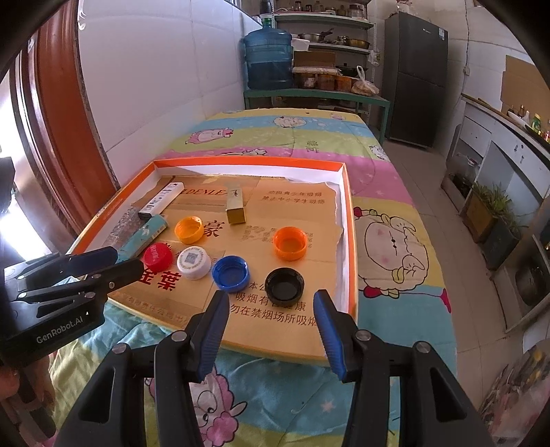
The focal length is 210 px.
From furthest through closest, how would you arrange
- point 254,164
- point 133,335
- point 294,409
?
point 254,164
point 133,335
point 294,409

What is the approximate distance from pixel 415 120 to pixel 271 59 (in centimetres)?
163.0

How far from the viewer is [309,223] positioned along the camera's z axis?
0.704 ft

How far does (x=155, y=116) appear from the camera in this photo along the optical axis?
1.251ft

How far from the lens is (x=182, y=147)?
40.9 centimetres

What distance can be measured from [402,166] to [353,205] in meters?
1.566

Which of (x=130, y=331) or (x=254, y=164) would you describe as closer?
(x=130, y=331)

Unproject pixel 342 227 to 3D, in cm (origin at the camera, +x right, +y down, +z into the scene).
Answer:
(7.1, -1.3, 20.8)

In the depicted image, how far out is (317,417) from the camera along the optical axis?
101mm

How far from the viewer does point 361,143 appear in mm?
382

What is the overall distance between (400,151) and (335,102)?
30.39 inches

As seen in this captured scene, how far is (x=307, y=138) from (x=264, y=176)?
0.617 feet

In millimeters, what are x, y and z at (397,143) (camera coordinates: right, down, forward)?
(1278, -989, 1724)

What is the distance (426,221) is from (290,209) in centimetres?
112.5

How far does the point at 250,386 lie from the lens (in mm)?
118

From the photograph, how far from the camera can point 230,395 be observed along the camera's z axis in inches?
4.46

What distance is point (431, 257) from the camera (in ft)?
0.597

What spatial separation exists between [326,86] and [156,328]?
1.285m

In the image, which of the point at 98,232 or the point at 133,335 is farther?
the point at 98,232

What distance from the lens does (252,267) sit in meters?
0.184

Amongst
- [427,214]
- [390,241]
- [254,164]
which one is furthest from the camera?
[427,214]

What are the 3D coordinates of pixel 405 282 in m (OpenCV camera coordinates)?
(0.123, 0.040, 0.166)

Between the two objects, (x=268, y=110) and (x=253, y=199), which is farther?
(x=268, y=110)
